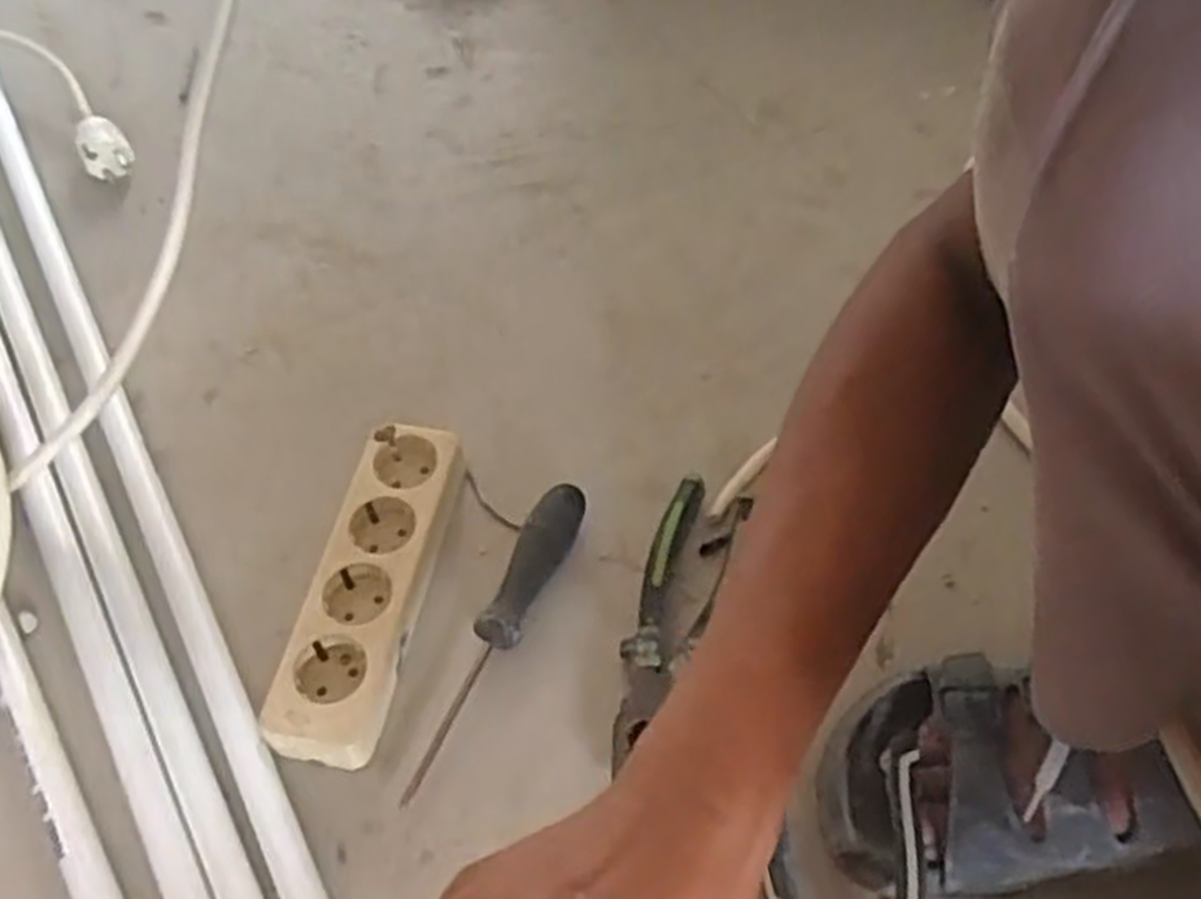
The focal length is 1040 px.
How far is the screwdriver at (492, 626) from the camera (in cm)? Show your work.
Edge pixels: (566, 484), (403, 807)
Actual size across the view ≈ 19.9 cm
Size in the image = √((566 − 403)² + (807 − 484)²) = 362 px
Depth = focal length × actual size ÷ size in the image = 1040 × 19.9 ÷ 362 = 57.2 cm
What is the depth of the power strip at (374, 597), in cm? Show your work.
Edge pixels: (427, 427), (306, 760)
Actual size across the view ≈ 20.1 cm
Size in the image = √((427 − 306)² + (760 − 427)²) = 354 px
Depth = focal length × actual size ÷ size in the image = 1040 × 20.1 ÷ 354 = 59.1 cm
